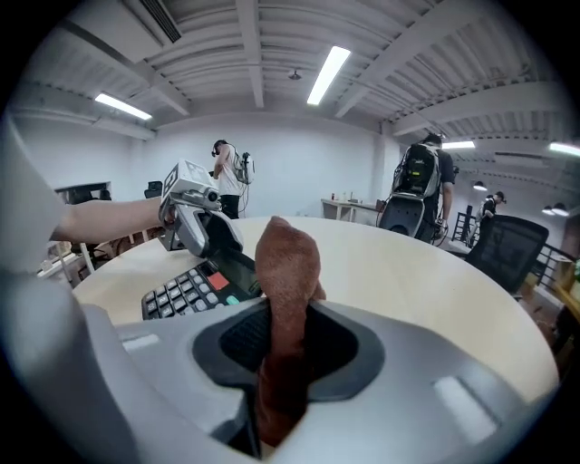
**Question:** Need depth of the cloth at column 286, row 271 from the camera.
Options: 0.08 metres | 0.13 metres
**Answer:** 0.08 metres

**Question:** Need depth of the point at column 168, row 273 from the camera.
Options: 0.19 metres | 0.41 metres
**Answer:** 0.19 metres

**Question:** Need depth of the point at column 275, row 289 from the camera.
Options: 0.04 metres | 0.18 metres | 0.02 metres | 0.08 metres
**Answer:** 0.08 metres

